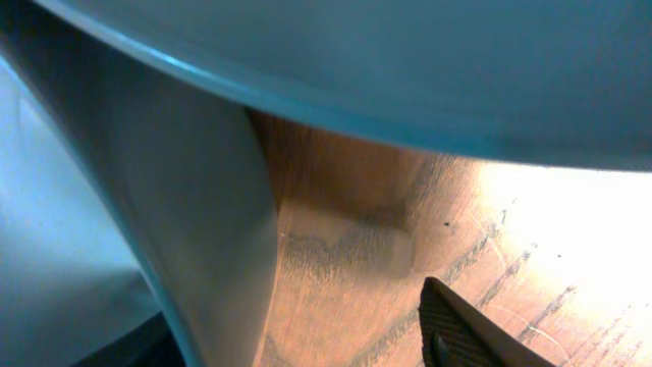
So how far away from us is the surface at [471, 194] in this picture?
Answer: 8.9 centimetres.
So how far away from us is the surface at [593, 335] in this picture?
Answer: 9.5 centimetres.
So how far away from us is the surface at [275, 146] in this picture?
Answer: 10.0 centimetres.
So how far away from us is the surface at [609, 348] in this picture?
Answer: 9.5 centimetres.
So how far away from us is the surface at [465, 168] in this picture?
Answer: 8.6 centimetres.
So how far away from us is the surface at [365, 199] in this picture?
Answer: 9.8 centimetres.
